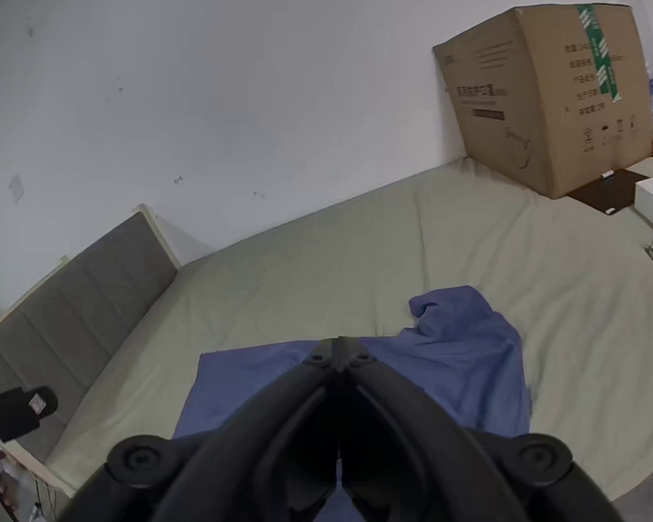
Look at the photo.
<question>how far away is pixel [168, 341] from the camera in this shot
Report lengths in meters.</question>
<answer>0.775</answer>
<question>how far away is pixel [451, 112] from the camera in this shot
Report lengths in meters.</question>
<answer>1.016</answer>
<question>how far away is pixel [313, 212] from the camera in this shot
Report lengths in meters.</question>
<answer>1.244</answer>
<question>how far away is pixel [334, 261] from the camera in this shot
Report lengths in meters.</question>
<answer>0.796</answer>
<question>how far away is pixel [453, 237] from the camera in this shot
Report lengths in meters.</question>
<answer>0.653</answer>
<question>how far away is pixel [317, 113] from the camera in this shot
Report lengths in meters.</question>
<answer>1.040</answer>
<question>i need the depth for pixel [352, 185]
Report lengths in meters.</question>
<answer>1.191</answer>
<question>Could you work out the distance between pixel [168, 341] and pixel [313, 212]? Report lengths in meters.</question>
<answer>0.785</answer>
